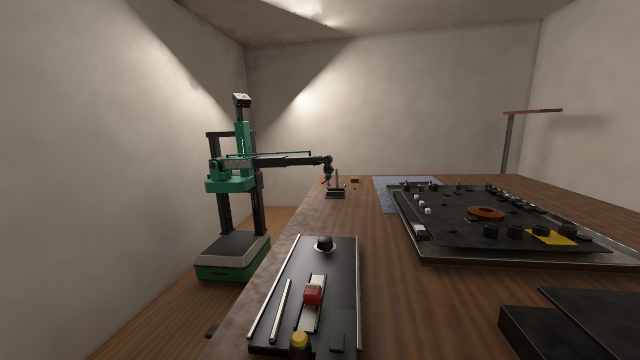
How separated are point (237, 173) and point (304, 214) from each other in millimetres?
998

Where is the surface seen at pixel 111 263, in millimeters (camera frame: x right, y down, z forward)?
(-1333, 534, 1471)

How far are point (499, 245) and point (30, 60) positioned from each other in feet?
7.396

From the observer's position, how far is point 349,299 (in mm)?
667

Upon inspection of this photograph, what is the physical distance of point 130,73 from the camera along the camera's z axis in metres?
1.601

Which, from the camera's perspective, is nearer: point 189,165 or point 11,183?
point 11,183

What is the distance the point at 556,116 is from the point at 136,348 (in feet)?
13.731

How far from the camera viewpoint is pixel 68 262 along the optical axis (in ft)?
4.102

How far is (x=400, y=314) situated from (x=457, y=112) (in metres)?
3.127

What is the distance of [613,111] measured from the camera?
1940 mm

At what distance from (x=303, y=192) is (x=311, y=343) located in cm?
307.9

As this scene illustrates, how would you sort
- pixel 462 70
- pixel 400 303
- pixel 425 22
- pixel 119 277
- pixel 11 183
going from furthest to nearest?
pixel 462 70, pixel 425 22, pixel 119 277, pixel 11 183, pixel 400 303

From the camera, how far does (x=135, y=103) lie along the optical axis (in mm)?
1636

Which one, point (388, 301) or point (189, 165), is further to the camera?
point (189, 165)

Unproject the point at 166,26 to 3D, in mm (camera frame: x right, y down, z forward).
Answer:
(-1275, -1275, 1909)

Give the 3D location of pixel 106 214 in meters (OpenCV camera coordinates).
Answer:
(-1.339, 0.216, 1.442)

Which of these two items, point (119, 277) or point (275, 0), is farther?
point (275, 0)

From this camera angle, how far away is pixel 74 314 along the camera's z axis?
4.186 feet

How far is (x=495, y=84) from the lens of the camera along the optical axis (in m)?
2.883

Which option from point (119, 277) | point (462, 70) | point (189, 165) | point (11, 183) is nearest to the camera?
point (11, 183)

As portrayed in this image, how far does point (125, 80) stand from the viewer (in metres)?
1.565

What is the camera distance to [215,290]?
1848mm

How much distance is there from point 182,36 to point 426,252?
258.7 centimetres
